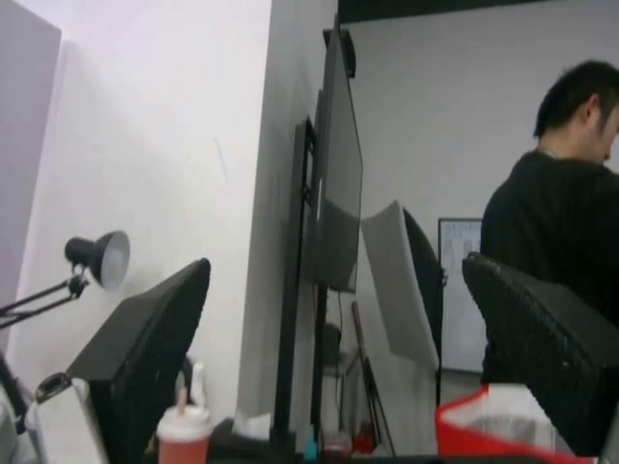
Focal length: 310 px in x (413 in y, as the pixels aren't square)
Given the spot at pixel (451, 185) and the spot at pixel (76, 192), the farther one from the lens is the spot at pixel (451, 185).
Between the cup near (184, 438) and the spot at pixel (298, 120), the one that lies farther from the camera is the spot at pixel (298, 120).
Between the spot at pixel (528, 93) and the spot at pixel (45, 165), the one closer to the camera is the spot at pixel (45, 165).
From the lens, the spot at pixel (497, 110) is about 3.15 meters away.
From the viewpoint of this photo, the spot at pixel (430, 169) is 3.24 meters away.
